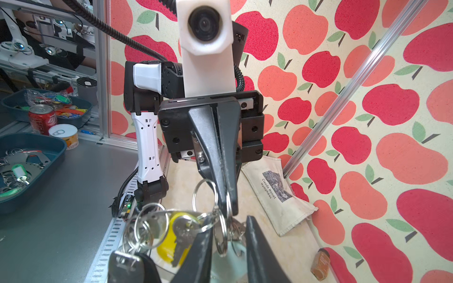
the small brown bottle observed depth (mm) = 596
